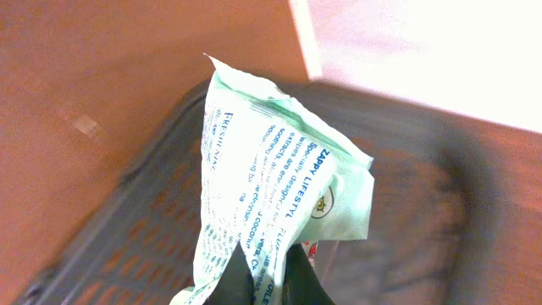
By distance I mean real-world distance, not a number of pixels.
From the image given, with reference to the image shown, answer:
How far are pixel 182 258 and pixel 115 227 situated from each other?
0.119 meters

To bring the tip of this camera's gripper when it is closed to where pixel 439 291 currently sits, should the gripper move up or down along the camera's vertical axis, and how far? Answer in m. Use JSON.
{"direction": "down", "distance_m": 0.057}

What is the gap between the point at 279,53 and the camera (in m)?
0.548

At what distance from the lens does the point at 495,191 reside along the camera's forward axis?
0.177 meters

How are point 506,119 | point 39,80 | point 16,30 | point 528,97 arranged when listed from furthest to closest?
point 506,119 → point 528,97 → point 39,80 → point 16,30

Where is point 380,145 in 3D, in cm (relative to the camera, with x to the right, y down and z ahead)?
(10.2, -0.7, 25.7)

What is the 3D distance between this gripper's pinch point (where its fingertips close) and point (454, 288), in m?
0.134

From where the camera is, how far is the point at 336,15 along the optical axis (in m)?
0.515

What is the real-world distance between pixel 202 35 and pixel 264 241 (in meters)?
0.377

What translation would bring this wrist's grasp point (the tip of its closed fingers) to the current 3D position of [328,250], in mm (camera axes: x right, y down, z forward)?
(87, 115, 325)

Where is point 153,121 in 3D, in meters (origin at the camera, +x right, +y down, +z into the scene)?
(-0.155, -0.041, 0.359)

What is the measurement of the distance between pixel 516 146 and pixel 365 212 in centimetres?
53.7

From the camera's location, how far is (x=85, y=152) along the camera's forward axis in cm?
30.4

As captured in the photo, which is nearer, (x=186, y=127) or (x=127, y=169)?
(x=127, y=169)

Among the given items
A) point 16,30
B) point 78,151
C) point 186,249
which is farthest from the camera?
point 186,249

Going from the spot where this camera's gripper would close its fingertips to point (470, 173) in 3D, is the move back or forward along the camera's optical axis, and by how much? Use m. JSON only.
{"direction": "forward", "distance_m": 0.096}

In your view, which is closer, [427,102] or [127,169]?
[127,169]

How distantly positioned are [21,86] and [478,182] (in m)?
0.382

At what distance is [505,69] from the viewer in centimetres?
42.5

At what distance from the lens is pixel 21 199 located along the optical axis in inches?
10.57

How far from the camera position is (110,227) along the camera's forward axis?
0.259 meters

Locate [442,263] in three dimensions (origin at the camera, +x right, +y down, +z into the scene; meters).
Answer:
(0.121, 0.078, 0.193)

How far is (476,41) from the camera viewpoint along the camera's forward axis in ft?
1.372

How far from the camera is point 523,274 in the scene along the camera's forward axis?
373 millimetres

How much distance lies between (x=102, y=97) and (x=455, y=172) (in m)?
0.349

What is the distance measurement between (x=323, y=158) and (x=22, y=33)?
0.304m
